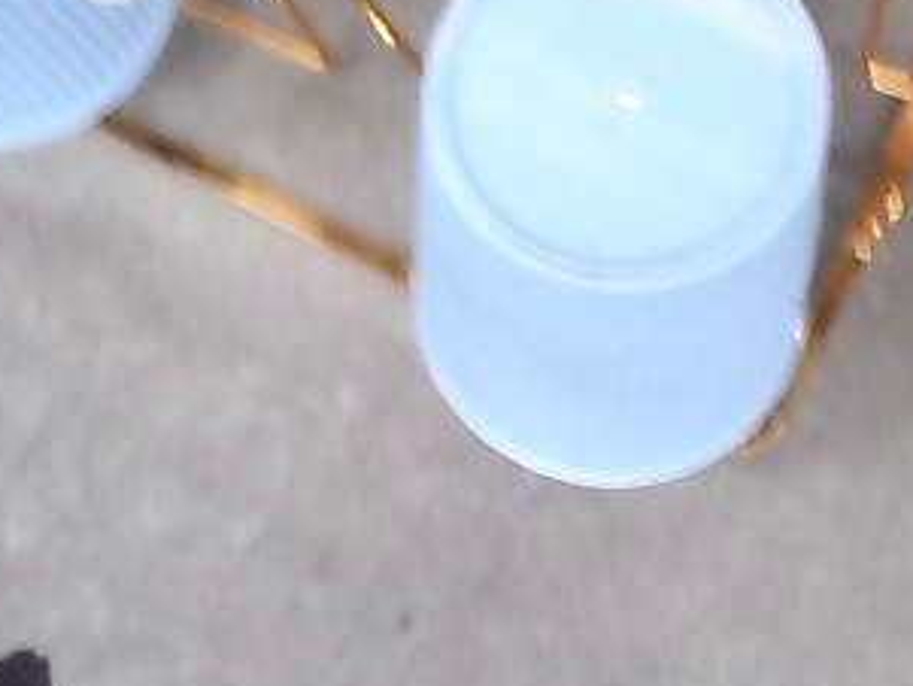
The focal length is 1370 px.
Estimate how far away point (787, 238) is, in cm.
19.0
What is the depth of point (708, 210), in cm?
18.4
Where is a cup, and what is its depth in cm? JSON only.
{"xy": [626, 95], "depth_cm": 18.8}
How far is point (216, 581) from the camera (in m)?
0.333
